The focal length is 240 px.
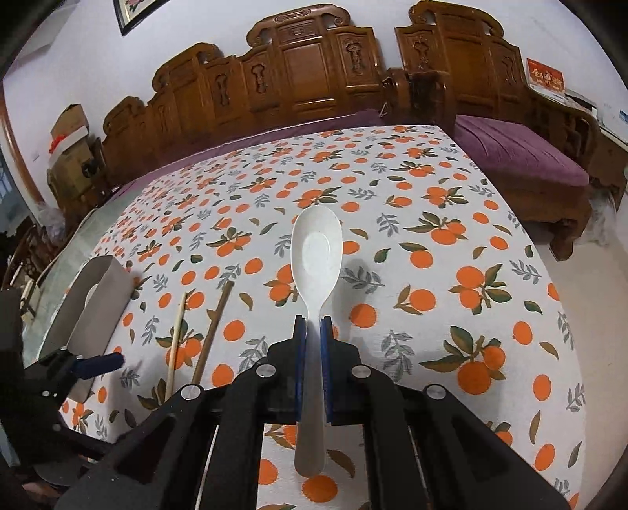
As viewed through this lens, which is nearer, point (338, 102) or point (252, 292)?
point (252, 292)

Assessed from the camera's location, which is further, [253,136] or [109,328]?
[253,136]

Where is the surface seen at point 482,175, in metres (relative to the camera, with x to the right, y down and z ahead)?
(0.253, -0.132, 0.275)

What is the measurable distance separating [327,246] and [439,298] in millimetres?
103

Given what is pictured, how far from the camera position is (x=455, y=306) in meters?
0.166

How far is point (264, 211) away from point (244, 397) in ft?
0.914

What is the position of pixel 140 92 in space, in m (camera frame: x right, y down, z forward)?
(-1.171, -1.173, 1.006)

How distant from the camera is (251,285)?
0.229 meters

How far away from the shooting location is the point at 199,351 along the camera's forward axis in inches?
7.44

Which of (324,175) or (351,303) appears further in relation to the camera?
(324,175)

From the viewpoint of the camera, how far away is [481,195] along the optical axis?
246 mm

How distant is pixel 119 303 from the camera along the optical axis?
24.2cm

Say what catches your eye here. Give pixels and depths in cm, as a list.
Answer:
- orange-print tablecloth (451, 274): 18.6 cm
- white spoon (316, 251): 14.8 cm

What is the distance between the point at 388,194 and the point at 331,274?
18.8 centimetres

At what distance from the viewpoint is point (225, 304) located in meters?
0.220

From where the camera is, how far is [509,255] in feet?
0.589

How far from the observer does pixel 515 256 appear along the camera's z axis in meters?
0.177

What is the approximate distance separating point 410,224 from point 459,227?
0.055 m
